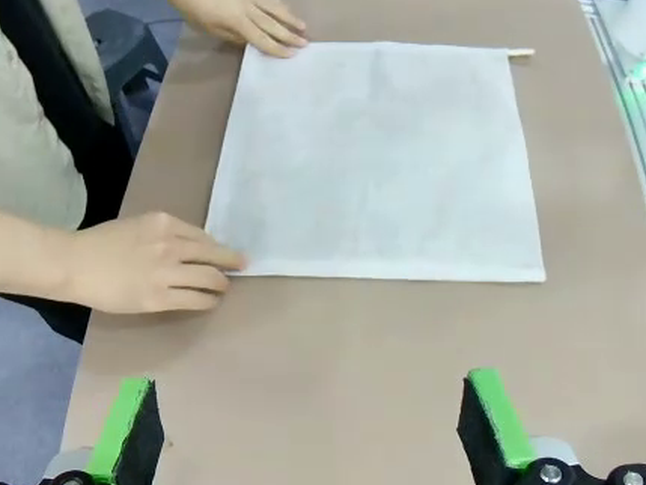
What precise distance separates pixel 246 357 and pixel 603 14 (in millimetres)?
926

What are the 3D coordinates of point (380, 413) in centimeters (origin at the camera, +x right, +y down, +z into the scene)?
(5.1, 15.1, 46.5)

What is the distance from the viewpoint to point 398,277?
20.73 inches

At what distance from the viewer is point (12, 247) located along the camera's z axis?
39.4 centimetres

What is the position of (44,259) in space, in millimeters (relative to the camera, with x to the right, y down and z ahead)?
(-230, 15, 411)

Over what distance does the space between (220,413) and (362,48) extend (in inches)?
18.87

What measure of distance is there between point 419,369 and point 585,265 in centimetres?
21.0

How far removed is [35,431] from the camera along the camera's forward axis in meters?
1.309

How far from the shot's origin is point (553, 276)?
52.1 cm

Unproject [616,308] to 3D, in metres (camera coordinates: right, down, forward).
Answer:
(0.299, 0.067, 0.499)

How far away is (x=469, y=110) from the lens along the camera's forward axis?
2.055 feet

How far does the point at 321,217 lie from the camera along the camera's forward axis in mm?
561

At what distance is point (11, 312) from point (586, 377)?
5.183 feet

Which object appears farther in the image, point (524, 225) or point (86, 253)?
point (524, 225)

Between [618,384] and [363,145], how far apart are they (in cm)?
37.1

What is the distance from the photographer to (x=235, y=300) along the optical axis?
1.710ft

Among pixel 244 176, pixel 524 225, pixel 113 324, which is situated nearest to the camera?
pixel 113 324

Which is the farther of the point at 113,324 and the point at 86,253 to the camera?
the point at 113,324

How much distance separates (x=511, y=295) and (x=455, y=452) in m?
0.162

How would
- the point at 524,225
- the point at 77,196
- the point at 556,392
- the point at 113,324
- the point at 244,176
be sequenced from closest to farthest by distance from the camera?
the point at 556,392, the point at 113,324, the point at 524,225, the point at 244,176, the point at 77,196

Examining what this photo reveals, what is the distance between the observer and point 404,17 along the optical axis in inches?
28.09

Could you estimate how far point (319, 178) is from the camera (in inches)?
23.03

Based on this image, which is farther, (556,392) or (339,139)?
(339,139)
